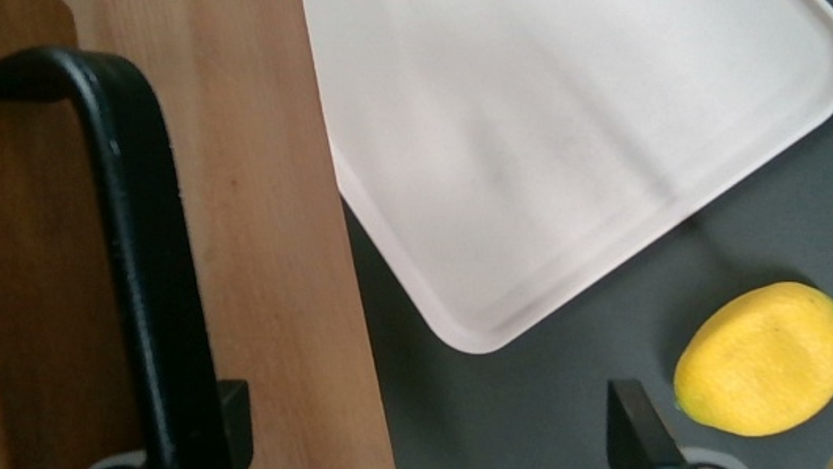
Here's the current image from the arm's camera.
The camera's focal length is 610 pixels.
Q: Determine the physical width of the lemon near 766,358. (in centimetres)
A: 8.0 centimeters
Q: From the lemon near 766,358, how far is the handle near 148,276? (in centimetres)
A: 25.6 centimeters
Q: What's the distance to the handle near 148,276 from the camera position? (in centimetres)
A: 10.2 centimeters
